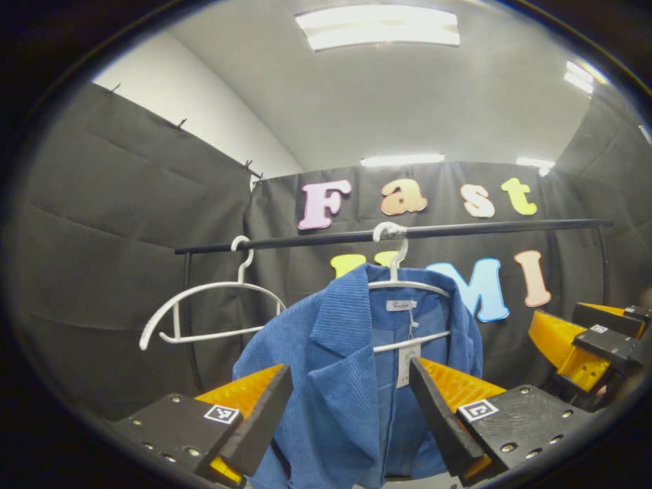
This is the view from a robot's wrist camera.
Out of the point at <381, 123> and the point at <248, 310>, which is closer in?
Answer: point at <248, 310>
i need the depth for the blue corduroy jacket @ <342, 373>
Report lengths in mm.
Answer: 196
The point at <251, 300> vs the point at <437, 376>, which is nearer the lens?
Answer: point at <437, 376>
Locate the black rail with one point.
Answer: <454, 229>
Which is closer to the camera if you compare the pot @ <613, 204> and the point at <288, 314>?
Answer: Not in this picture.
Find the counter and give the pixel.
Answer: Can't see any counter.
